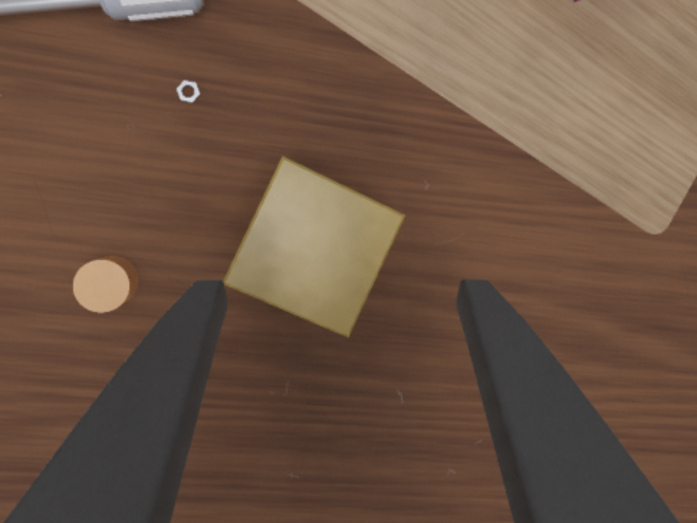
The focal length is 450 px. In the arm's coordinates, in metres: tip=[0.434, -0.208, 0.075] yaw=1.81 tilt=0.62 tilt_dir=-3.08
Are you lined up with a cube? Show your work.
Cube: at (314, 247)
Where the gripper would land if it went straight down: (317, 248)
Offset right in the picture ≈ -0.001 m
Offset up in the picture ≈ -0.001 m
Picture right, in the arm's axes = (cos(yaw), sin(yaw)) = (cos(1.81), sin(1.81)) = (-0.237, 0.972)
Picture up, in the arm's axes = (-sin(yaw), cos(yaw)) = (-0.972, -0.237)
Move = offset right × picture right + offset up × picture up = -0.001 × (-0.237, 0.972) + (-0.001) × (-0.972, -0.237) = (0.001, -0.001) m
Target = tip + move = (0.434, -0.208) + (0.001, -0.001) = (0.435, -0.209) m
Distance to move = √(0.001² + (-0.001)²) = 0.001 m
Lined up (within 0.02 m)? 0.001 < 0.02, so yes
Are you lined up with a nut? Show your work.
Nut: at (188, 85)
Where the gripper would land if it went straight down: (317, 248)
Offset right in the picture ≈ -0.061 m
Offset up in the picture ≈ 0.077 m
Picture right, in the arm's axes = (cos(yaw), sin(yaw)) = (cos(1.81), sin(1.81)) = (-0.237, 0.972)
Picture up, in the arm's axes = (-sin(yaw), cos(yaw)) = (-0.972, -0.237)
Move = offset right × picture right + offset up × picture up = -0.061 × (-0.237, 0.972) + 0.077 × (-0.972, -0.237) = (-0.060, -0.078) m
Target = tip + move = (0.434, -0.208) + (-0.060, -0.078) = (0.374, -0.286) m
Distance to move = √((-0.060)² + (-0.078)²) = 0.098 m
Lined up (within 0.02 m)? 0.098 ≥ 0.02, so no
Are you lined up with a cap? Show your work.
Cap: at (105, 283)
Where the gripper would land if it went straight down: (317, 248)
Offset right in the picture ≈ -0.098 m
Offset up in the picture ≈ -0.021 m
Picture right, in the arm's axes = (cos(yaw), sin(yaw)) = (cos(1.81), sin(1.81)) = (-0.237, 0.972)
Picture up, in the arm's axes = (-sin(yaw), cos(yaw)) = (-0.972, -0.237)
Move = offset right × picture right + offset up × picture up = -0.098 × (-0.237, 0.972) + (-0.021) × (-0.972, -0.237) = (0.044, -0.090) m
Target = tip + move = (0.434, -0.208) + (0.044, -0.090) = (0.478, -0.298) m
Distance to move = √(0.044² + (-0.090)²) = 0.100 m
Lined up (within 0.02 m)? 0.100 ≥ 0.02, so no
